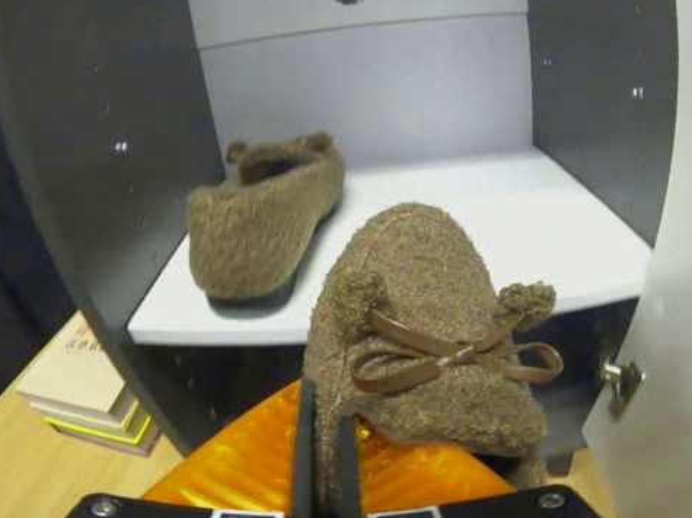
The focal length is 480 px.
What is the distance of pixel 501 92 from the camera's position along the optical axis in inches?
17.75

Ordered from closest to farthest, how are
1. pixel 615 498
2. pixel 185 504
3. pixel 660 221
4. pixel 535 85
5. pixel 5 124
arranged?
pixel 185 504, pixel 5 124, pixel 660 221, pixel 615 498, pixel 535 85

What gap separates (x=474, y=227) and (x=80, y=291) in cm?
27.7

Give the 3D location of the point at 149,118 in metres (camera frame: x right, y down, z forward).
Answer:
(-0.149, -0.118, 0.323)

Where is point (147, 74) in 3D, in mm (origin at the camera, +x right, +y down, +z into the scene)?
(-152, -158, 317)

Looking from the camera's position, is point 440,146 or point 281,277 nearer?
point 281,277

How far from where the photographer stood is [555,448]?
39.2 centimetres

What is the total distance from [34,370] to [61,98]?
0.502m

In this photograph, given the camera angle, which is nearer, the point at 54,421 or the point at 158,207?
the point at 158,207

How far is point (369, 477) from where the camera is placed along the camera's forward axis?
99mm

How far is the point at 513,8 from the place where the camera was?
1.297ft

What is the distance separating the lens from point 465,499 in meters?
0.087

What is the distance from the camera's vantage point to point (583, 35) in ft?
1.007

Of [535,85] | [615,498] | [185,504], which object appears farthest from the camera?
[535,85]

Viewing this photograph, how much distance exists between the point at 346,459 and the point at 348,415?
0.072ft

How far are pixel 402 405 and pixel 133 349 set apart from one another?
0.214 m

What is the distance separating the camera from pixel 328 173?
347 millimetres

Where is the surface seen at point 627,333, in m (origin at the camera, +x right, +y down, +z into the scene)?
(0.205, 0.071, 0.305)

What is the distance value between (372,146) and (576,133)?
211 mm

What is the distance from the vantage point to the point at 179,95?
0.380 meters

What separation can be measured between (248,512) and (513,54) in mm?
493

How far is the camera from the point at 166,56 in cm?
35.0

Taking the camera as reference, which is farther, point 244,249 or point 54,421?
point 54,421
